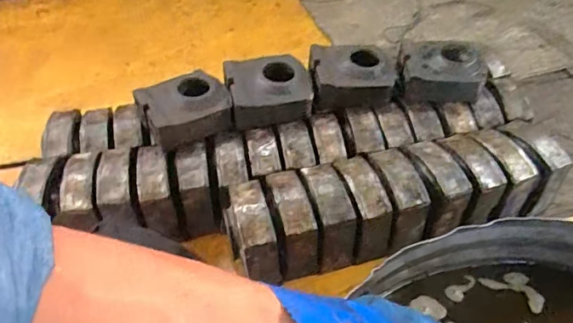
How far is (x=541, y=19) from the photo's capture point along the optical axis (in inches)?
70.92

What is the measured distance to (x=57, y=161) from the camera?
3.504 ft

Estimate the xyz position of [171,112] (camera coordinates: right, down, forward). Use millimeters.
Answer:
(-253, -107, 1051)

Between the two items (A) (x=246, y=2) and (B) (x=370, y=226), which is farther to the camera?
(A) (x=246, y=2)

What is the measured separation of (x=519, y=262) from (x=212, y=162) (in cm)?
62.3

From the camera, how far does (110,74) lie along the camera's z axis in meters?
1.527

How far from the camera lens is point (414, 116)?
1108 mm

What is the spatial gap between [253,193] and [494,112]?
1.963ft

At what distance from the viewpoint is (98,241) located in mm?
331

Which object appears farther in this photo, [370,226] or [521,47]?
[521,47]

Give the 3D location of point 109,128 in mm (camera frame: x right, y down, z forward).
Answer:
(-422, -78, 1143)

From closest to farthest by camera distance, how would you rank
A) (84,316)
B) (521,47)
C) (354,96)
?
(84,316) → (354,96) → (521,47)

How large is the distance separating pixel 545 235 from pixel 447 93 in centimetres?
59.4

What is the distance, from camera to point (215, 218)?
3.198ft

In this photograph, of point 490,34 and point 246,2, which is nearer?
point 490,34

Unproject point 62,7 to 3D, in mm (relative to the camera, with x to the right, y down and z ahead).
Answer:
(-876, -603, 1874)

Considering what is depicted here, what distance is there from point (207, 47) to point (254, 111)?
2.448 ft

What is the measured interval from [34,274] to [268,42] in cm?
156.5

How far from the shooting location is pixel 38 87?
60.39 inches

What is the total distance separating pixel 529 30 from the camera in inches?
68.67

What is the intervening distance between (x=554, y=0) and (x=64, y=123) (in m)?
1.885

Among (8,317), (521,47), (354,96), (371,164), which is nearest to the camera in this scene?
(8,317)

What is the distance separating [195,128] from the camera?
105.4cm
